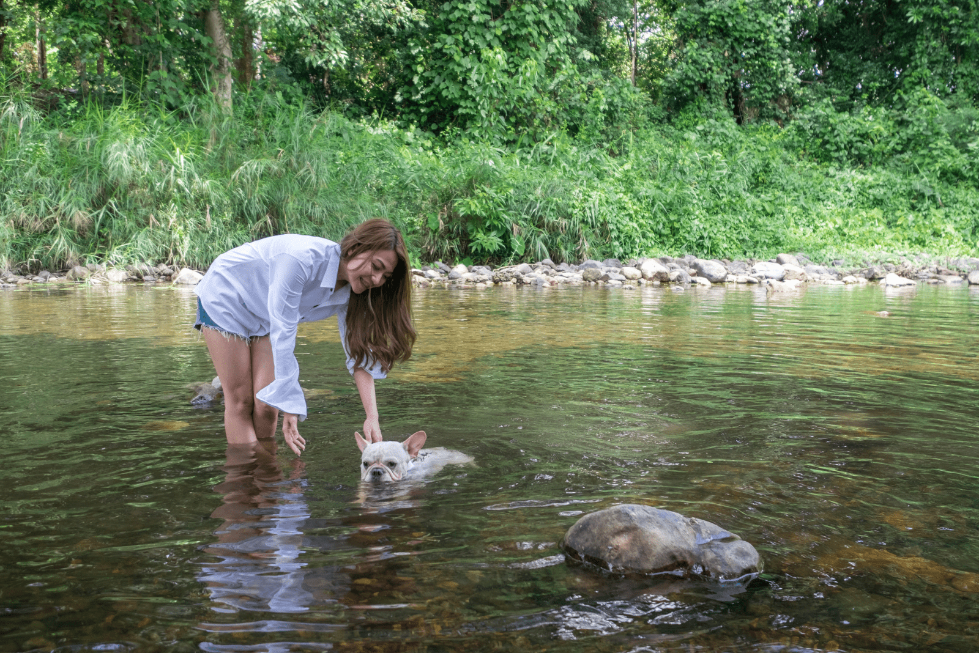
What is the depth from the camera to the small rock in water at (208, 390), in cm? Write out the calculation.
Opposite edges: (190, 401), (222, 388)
True span across the line of sight ≈ 25.2 cm
Span in the image = √((222 - 190)² + (401 - 388)²) = 35 px
Focal length ≈ 780 px
Depth = focal length · true span / span in the image = 780 · 25.2 / 35 = 561.6 cm
